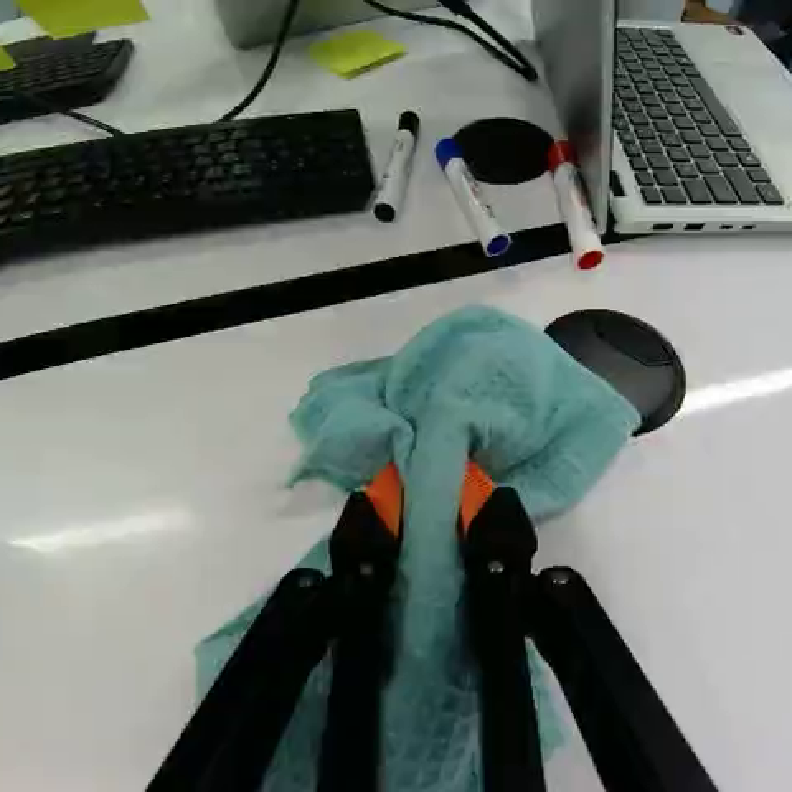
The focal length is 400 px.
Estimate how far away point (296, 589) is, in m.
0.121
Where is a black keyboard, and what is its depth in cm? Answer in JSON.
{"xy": [688, 152], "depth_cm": 30.4}
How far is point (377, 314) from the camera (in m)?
0.264
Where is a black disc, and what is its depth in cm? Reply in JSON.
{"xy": [616, 345], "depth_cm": 24.5}
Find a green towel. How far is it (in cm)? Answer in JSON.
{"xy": [495, 358], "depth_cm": 17.5}
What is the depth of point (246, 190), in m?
0.273
